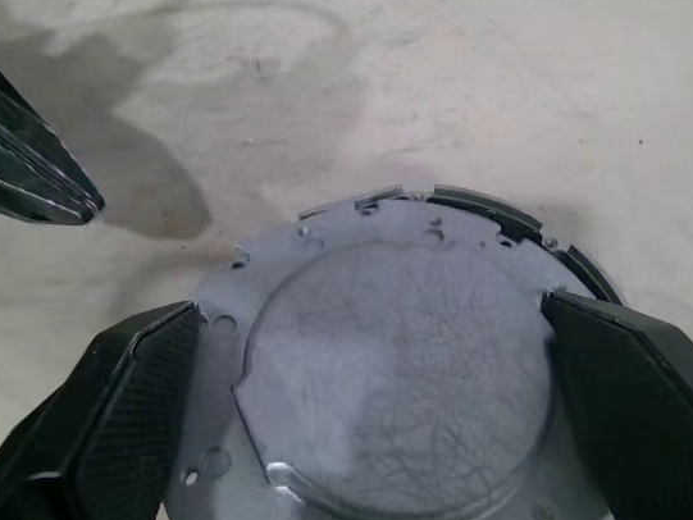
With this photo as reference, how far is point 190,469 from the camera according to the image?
0.08 m

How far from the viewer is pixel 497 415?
0.09 metres

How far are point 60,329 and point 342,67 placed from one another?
139 mm

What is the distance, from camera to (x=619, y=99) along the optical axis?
0.576ft

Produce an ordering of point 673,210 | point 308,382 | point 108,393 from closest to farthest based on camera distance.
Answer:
point 108,393 → point 308,382 → point 673,210

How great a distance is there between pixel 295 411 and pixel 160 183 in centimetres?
12.1

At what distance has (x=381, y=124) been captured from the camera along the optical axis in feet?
0.59

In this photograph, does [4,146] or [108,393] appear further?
[4,146]

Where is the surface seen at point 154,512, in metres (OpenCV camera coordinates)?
(-0.029, 0.039, 0.075)

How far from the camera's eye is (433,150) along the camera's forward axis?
0.565 feet

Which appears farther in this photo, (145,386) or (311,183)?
(311,183)

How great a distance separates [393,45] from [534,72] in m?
0.06

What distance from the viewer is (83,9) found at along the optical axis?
245mm

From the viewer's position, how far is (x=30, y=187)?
0.356 feet

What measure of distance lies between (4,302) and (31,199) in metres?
0.06

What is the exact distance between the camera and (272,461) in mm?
79

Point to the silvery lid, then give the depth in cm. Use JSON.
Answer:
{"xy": [397, 375], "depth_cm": 8.8}

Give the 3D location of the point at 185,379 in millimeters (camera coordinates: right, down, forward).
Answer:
(-29, 22, 90)
